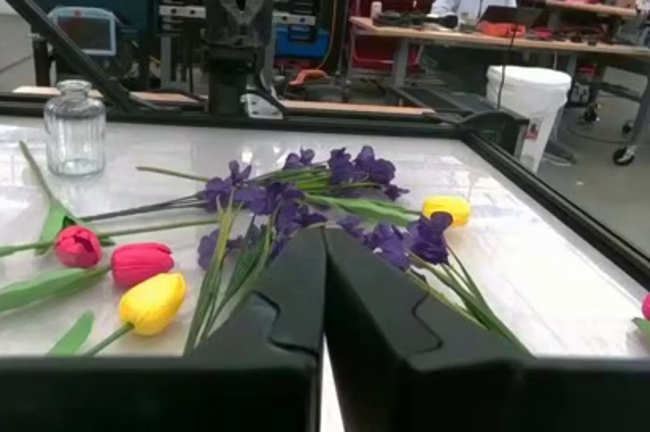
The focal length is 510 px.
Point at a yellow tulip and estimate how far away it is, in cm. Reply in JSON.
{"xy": [150, 302], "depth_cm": 32.4}
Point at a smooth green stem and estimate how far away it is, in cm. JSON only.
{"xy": [115, 335], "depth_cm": 31.7}
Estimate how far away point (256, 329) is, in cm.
6.3
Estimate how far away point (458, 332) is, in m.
0.063
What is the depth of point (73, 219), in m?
0.440
